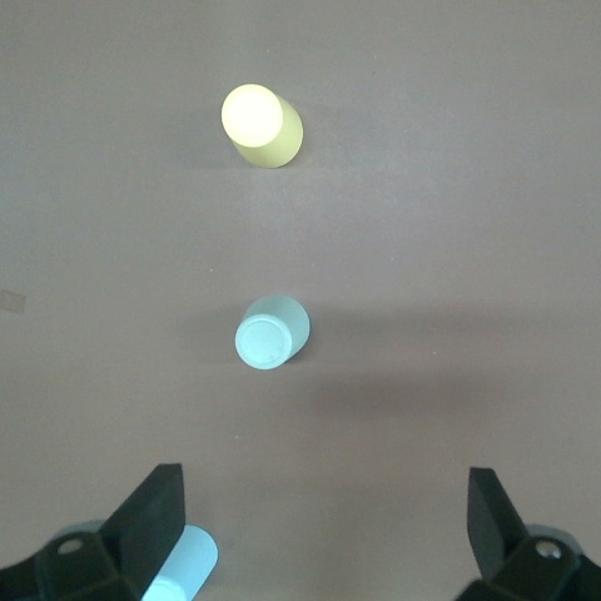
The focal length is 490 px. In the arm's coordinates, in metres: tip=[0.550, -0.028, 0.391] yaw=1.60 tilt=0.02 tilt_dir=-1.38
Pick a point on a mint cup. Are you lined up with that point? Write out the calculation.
Mint cup: at (274, 328)
Where the gripper would land: (356, 313)
Error right in the picture: about -0.077 m
Error up in the picture: about -0.001 m
Picture right, in the arm's axes = (cos(yaw), sin(yaw)) = (cos(1.60), sin(1.60)) = (-0.029, 1.000)
Picture up, in the arm's axes = (-sin(yaw), cos(yaw)) = (-1.000, -0.029)
Move = error right * picture right + error up * picture up = -0.077 * (-0.029, 1.000) + (-0.001) * (-1.000, -0.029) = (0.003, -0.077) m
Goal = tip + move = (0.550, -0.028) + (0.003, -0.077) = (0.553, -0.105) m
Distance to move = sqrt(0.003^2 + (-0.077)^2) = 0.077 m
Lined up (within 0.02 m)? 0.077 >= 0.02, so no
